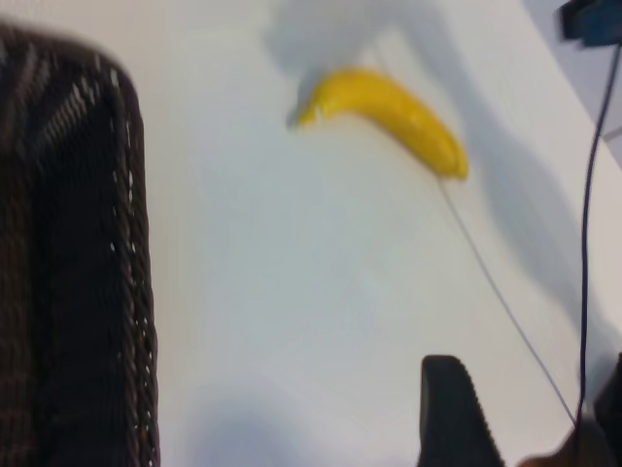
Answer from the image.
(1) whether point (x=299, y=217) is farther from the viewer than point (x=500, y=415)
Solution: nope
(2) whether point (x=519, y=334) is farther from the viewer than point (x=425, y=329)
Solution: yep
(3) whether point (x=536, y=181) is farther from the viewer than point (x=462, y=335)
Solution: yep
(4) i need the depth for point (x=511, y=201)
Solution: Depth: 21.2 inches.
